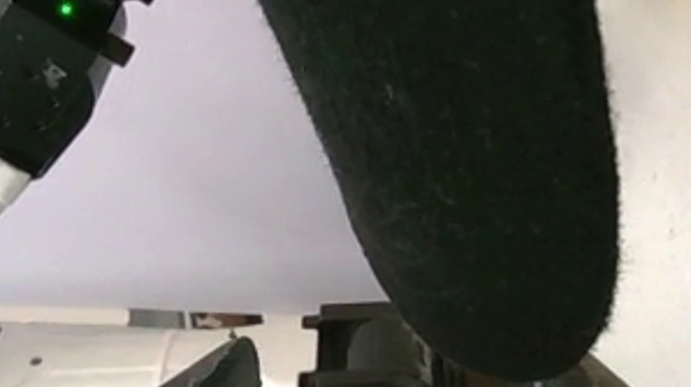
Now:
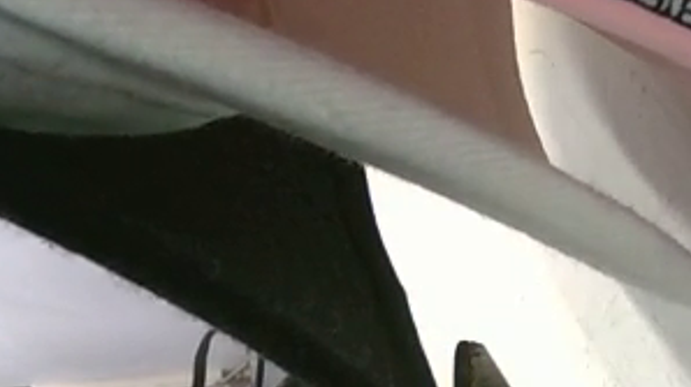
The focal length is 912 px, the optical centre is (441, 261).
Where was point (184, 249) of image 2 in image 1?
moved
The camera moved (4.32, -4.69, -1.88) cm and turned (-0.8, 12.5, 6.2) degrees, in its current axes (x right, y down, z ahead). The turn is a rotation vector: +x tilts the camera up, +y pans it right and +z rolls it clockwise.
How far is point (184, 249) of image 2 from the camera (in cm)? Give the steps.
Same point in image 1: it moved, so can't triangulate
Depth ≈ 8.2 cm
